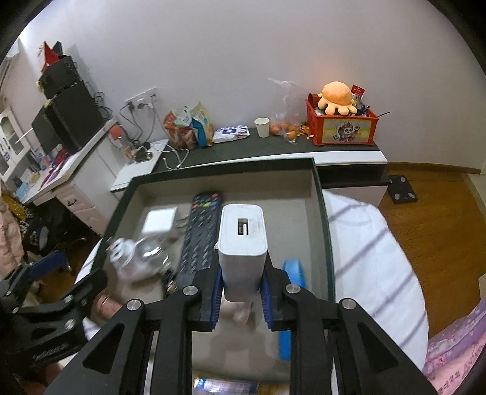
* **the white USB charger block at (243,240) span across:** 2.1 centimeters.
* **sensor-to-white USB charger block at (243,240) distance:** 8.5 centimeters.
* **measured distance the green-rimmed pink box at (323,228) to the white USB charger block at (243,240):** 11.7 centimeters.
